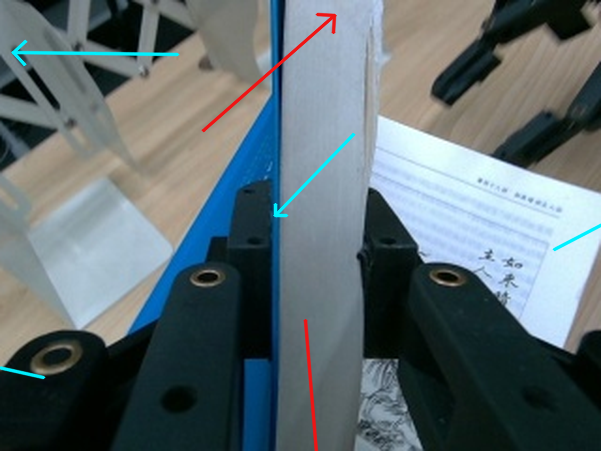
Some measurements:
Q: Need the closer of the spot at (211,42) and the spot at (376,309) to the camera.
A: the spot at (376,309)
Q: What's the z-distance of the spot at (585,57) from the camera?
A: around 0.329 meters
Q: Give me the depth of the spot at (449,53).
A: around 0.370 meters
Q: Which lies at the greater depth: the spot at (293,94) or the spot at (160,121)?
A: the spot at (160,121)
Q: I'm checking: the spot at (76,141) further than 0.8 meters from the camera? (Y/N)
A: N
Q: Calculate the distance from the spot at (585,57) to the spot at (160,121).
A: around 0.372 meters
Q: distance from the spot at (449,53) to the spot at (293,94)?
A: around 0.355 meters
